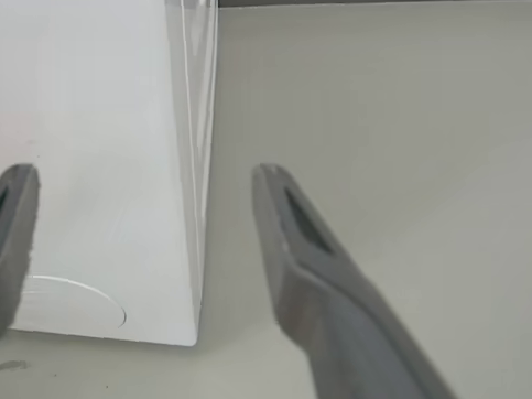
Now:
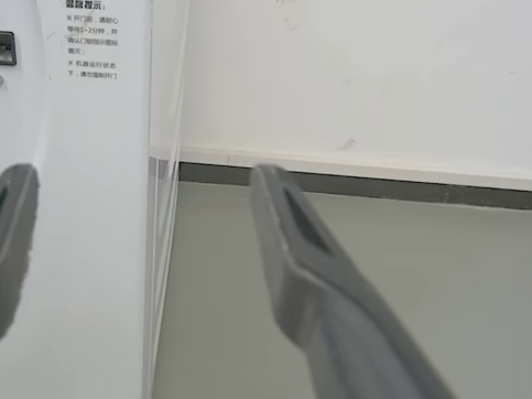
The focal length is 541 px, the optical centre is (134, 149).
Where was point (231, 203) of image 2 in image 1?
[283, 25]
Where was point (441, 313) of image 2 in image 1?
out of view
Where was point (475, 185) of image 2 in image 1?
out of view
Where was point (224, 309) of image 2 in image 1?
[281, 148]
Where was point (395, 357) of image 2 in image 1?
on the gripper
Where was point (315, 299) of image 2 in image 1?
on the gripper
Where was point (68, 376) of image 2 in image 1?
[93, 246]
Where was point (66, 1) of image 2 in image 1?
out of view
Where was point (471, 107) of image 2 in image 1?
out of view
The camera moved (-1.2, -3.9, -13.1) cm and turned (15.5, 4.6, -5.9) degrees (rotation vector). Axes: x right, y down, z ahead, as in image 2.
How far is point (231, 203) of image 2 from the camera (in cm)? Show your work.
Match in image 1: (283, 25)
Lens distortion: small
With the camera's turn undone = (283, 25) rotated by (-15.5, -4.6, 5.9) degrees = (238, 187)
Shift in y = 187 − 203 = -16 px
Pixels from centre = 187 − 149 = 38 px
Depth = (focal length × move down − pixels from centre × move ahead) ÷ shift = (541 × (-3.9) − 38 × (-13.1)) ÷ (-16) = (-2109.9 − (-497.8)) ÷ (-16) = -1612.1 ÷ (-16) = 100.8 cm
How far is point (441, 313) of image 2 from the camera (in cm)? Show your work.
Match in image 1: out of view, so can't triangulate
Depth ≈ 76.8 cm
